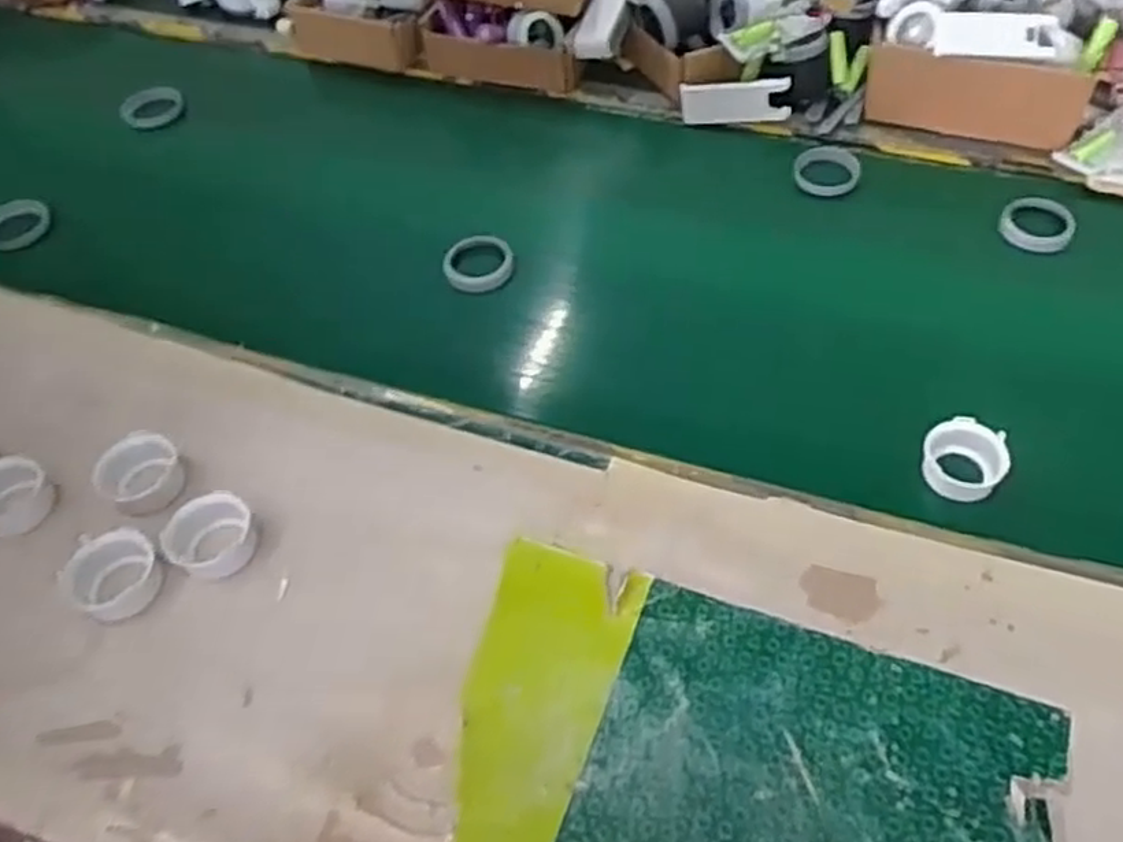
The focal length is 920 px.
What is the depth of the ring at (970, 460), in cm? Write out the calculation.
Opposite edges: (920, 460), (1011, 460)
Physical span ≈ 6.3 cm
Span in pixels = 1011 − 920 = 91 px
Depth = focal length × physical span ÷ span in pixels = 920 × 6.3 ÷ 91 = 63.7 cm
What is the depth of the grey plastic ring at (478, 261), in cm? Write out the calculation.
Opposite edges: (442, 264), (515, 264)
Physical span ≈ 6.4 cm
Span in pixels = 515 − 442 = 73 px
Depth = focal length × physical span ÷ span in pixels = 920 × 6.4 ÷ 73 = 80.7 cm
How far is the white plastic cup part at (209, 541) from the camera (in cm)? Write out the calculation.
Opposite edges: (159, 535), (258, 535)
Physical span ≈ 6.6 cm
Span in pixels = 258 − 159 = 99 px
Depth = focal length × physical span ÷ span in pixels = 920 × 6.6 ÷ 99 = 61.3 cm
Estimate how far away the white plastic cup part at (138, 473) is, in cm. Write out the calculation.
Opposite edges: (91, 474), (186, 474)
Physical span ≈ 6.7 cm
Span in pixels = 186 − 91 = 95 px
Depth = focal length × physical span ÷ span in pixels = 920 × 6.7 ÷ 95 = 64.9 cm
